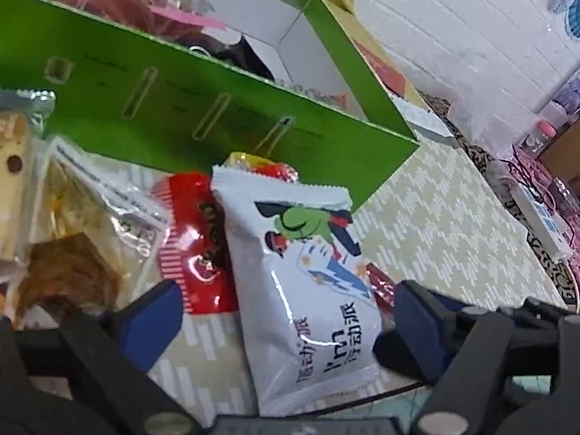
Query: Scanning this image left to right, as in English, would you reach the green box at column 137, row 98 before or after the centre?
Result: before
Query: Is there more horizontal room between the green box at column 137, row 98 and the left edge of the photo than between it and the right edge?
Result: no
